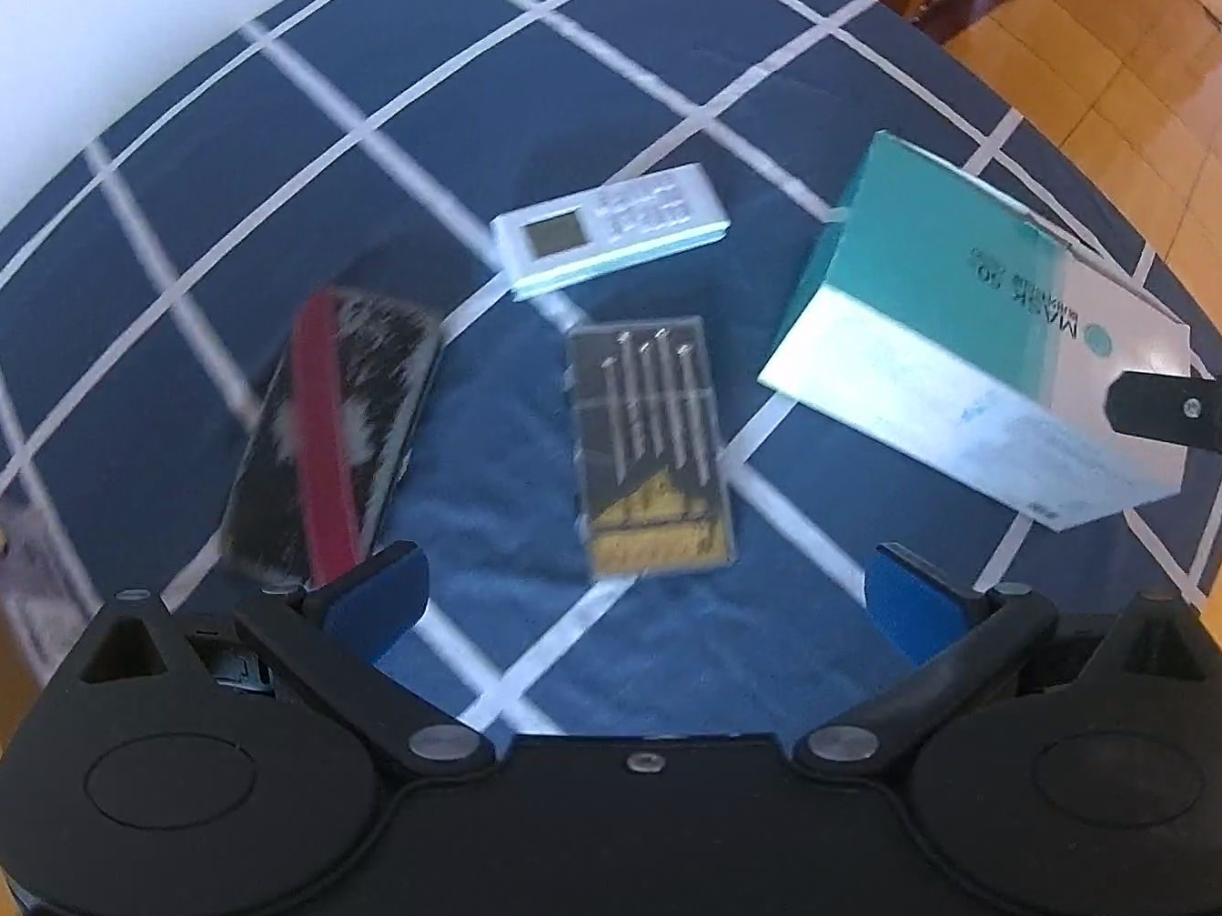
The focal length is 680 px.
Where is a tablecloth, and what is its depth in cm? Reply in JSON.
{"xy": [535, 10], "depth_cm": 42.8}
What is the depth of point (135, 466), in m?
0.299
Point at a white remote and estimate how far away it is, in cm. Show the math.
Location: (608, 232)
Edge pixels: (500, 262), (716, 194)
Size in pixels = √((716 - 500)² + (262 - 194)²) = 226 px
Real size ≈ 12.1 cm
Depth = focal length · real size / size in pixels = 680 · 12.1 / 226 = 36.4 cm
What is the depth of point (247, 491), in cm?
28.1
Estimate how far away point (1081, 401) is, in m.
0.246
